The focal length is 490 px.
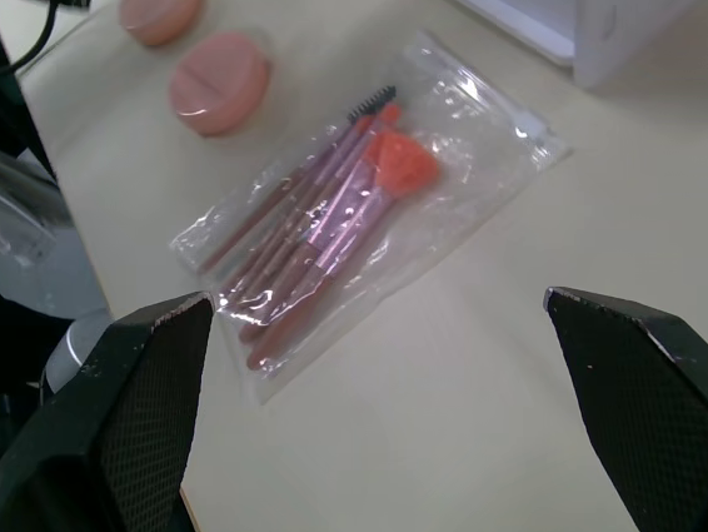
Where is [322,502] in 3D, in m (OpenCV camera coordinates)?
(-0.011, 0.081, 0.170)

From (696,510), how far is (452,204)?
137 millimetres

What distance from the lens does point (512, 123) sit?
0.191 m

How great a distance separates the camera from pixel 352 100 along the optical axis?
0.745 ft

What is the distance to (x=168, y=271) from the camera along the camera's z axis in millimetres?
236

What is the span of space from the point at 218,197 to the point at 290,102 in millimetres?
59

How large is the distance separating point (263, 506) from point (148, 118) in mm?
222

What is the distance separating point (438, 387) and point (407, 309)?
1.18 inches

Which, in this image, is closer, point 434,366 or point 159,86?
point 434,366

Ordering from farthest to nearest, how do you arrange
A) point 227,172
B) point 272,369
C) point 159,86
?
point 159,86, point 227,172, point 272,369

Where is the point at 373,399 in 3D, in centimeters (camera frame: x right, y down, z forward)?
(0.7, 4.7, 17.6)

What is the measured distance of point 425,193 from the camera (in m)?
0.194

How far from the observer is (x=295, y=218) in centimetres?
21.3

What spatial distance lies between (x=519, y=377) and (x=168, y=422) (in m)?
0.117

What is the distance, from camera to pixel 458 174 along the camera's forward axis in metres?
0.192

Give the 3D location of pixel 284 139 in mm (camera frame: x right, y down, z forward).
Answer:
(-33, -61, 235)

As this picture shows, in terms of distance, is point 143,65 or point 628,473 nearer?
point 628,473

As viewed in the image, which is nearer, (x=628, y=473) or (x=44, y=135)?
(x=628, y=473)

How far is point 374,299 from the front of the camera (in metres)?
0.188

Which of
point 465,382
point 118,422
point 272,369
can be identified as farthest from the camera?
point 272,369

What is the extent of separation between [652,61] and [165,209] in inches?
8.70

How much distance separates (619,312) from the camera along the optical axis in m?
0.079

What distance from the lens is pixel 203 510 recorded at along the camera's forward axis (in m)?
0.186
